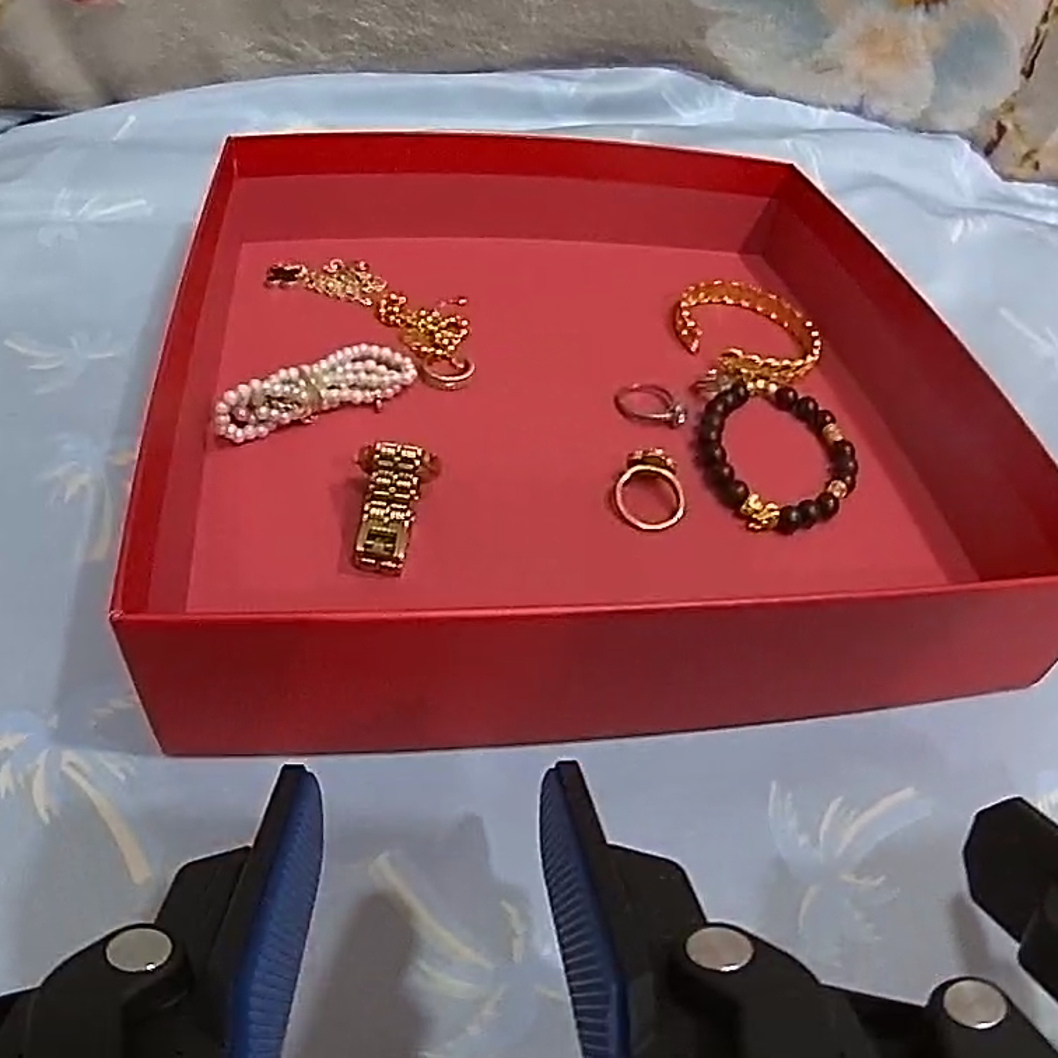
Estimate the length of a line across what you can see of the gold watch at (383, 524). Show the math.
Real size ≈ 3.4 cm
Opposite edges: (374, 572), (400, 443)
Size in the image = sqrt((400 - 374)^2 + (572 - 443)^2) = 132 px
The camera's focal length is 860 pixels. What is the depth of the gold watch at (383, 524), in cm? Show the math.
Depth = focal length * real size / size in the image = 860 * 3.4 / 132 = 22.2 cm
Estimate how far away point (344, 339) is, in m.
0.291
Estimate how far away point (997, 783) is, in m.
0.184
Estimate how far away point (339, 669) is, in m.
0.159
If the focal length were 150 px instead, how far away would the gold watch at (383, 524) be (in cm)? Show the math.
Depth = focal length * real size / size in the image = 150 * 3.4 / 132 = 3.9 cm
